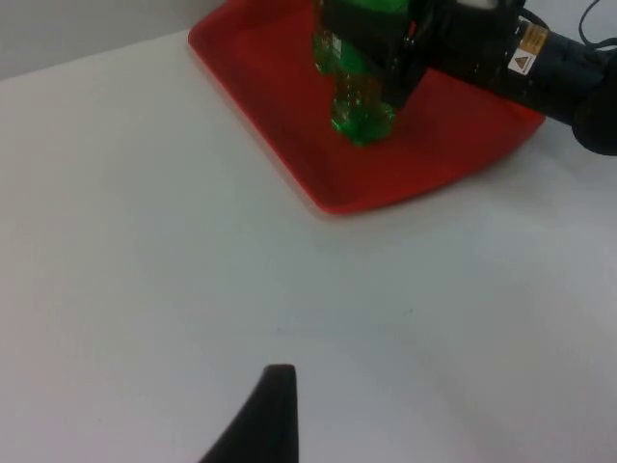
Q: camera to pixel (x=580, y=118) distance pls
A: ~16.8 in
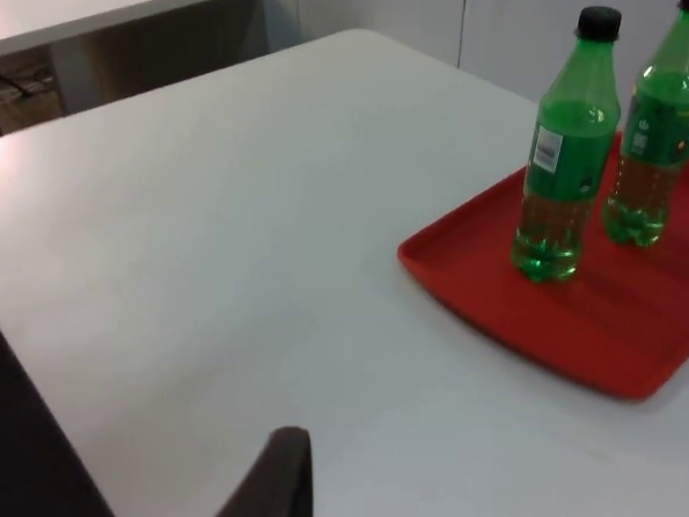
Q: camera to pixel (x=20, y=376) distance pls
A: ~23.0 in
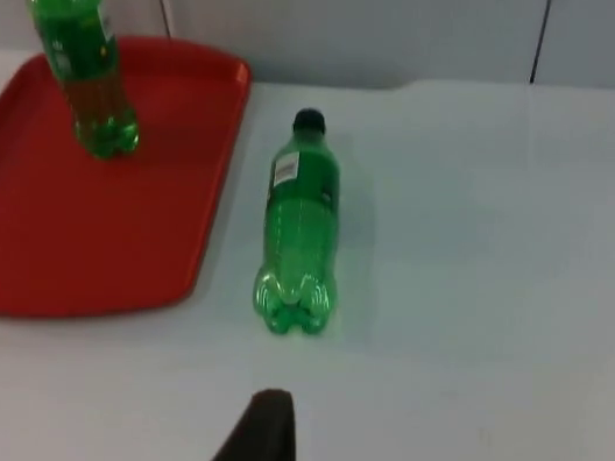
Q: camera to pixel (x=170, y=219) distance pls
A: ~24.6 in
